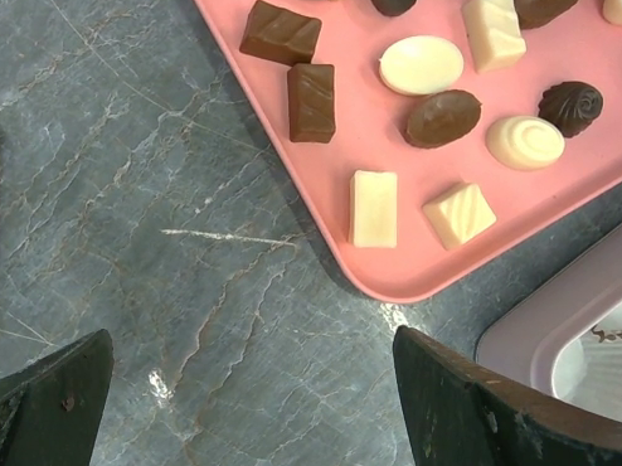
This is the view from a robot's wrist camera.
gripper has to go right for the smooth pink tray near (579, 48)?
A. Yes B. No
A
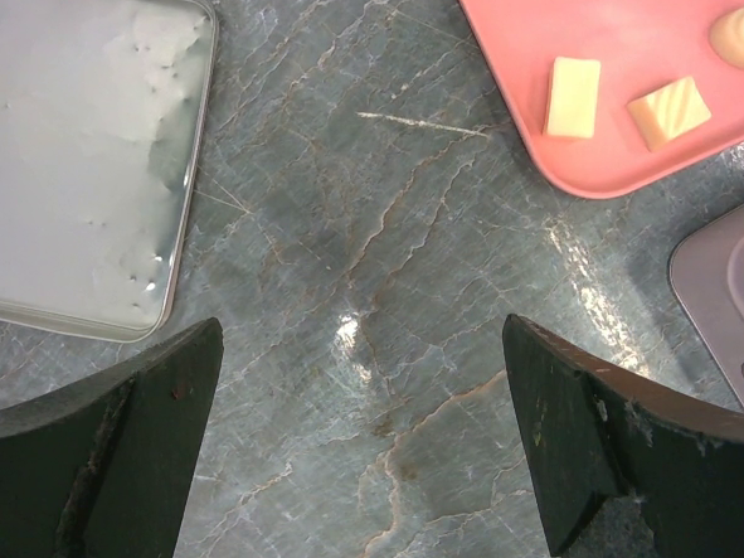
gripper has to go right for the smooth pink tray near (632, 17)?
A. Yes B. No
A
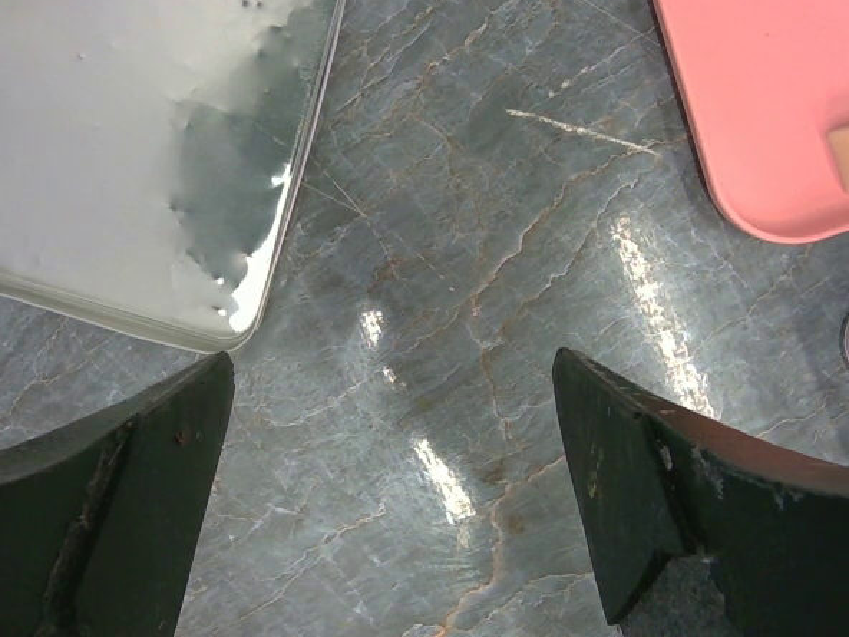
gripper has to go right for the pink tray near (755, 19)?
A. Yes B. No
A
